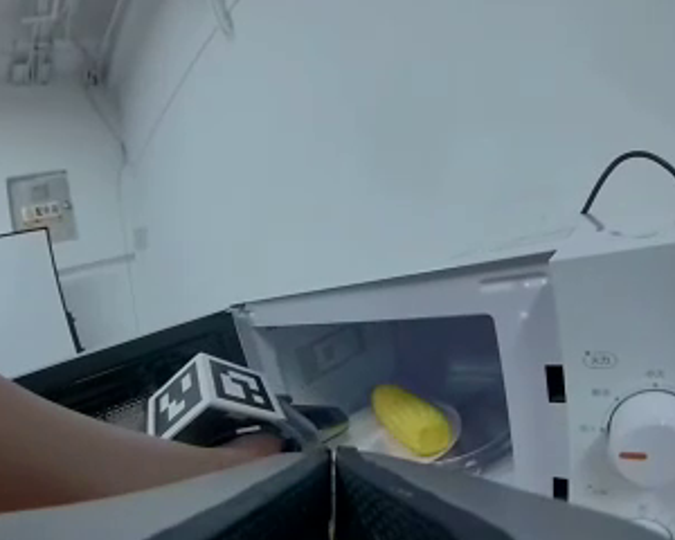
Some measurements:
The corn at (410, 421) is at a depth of 29.6 centimeters.
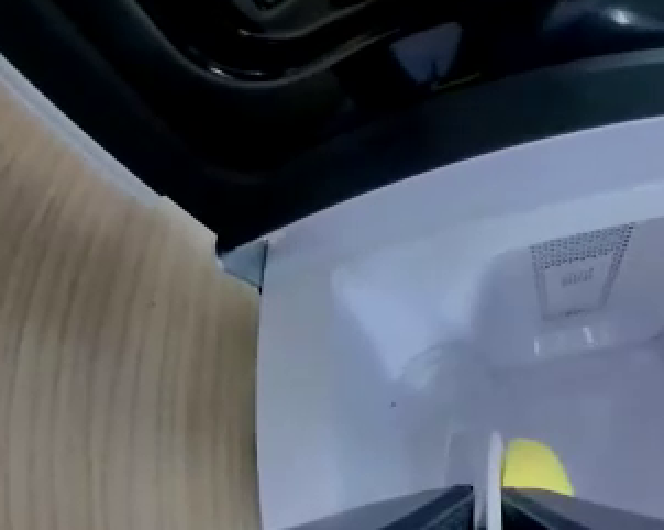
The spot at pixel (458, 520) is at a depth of 6.9 centimeters.
